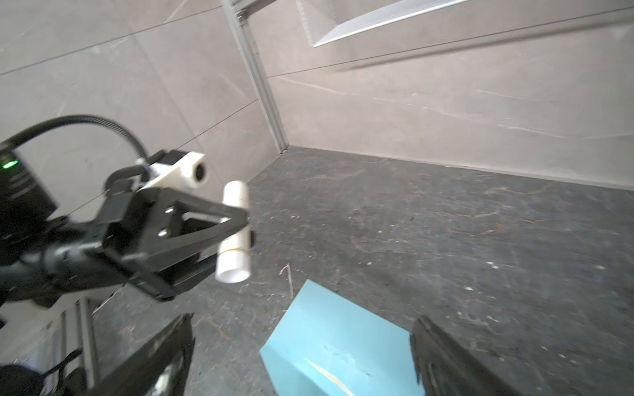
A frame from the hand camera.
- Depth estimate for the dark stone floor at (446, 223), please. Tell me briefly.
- Depth: 392 millimetres.
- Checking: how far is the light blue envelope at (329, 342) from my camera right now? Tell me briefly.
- Somewhere near 310 millimetres.
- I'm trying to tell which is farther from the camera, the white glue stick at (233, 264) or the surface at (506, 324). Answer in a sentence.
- The surface at (506, 324) is the more distant one.
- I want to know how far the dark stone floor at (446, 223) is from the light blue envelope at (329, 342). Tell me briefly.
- Roughly 274 millimetres.
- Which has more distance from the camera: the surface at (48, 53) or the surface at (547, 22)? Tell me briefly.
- Probably the surface at (48, 53).
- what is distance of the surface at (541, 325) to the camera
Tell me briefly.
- Approximately 256 millimetres.
